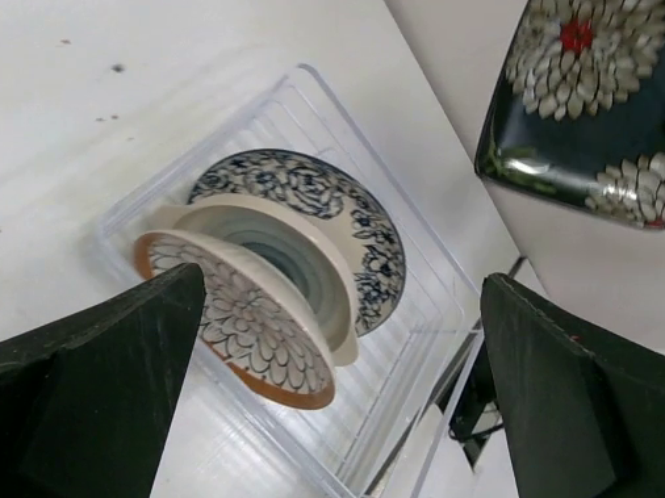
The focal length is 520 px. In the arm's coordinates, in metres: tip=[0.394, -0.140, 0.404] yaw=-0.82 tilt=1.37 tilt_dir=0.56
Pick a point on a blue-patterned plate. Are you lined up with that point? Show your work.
Blue-patterned plate: pixel (295, 179)
Going straight down, the gripper lands at: (41, 381)
Error right in the image ≈ 0.129 m
Error up in the image ≈ 0.169 m
Image right, in the arm's axes = (cos(yaw), sin(yaw)) = (cos(-0.82), sin(-0.82)) = (0.682, -0.731)
Image up, in the arm's axes = (-sin(yaw), cos(yaw)) = (0.731, 0.682)
Move = error right × image right + error up × image up = 0.129 × (0.682, -0.731) + 0.169 × (0.731, 0.682) = (0.212, 0.021) m
Goal = tip + move = (0.394, -0.140) + (0.212, 0.021) = (0.606, -0.119) m
Length of the move = √(0.212² + 0.021²) = 0.213 m
Lined up (within 0.02 m)? 0.213 ≥ 0.02, so no
